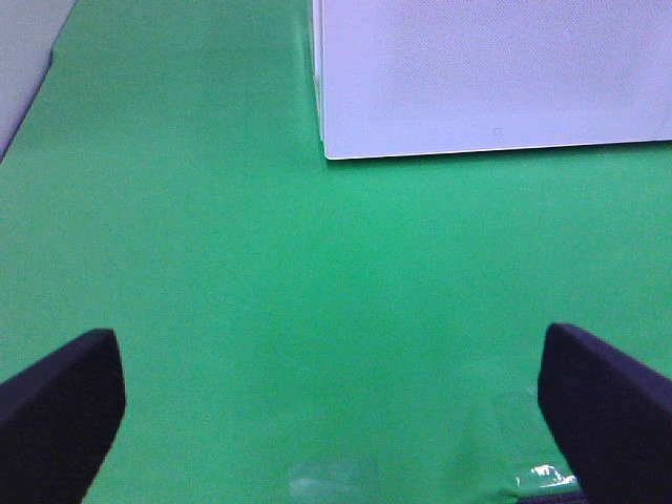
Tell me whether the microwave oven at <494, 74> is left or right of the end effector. right
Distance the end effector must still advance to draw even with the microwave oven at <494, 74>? roughly 15.5 in
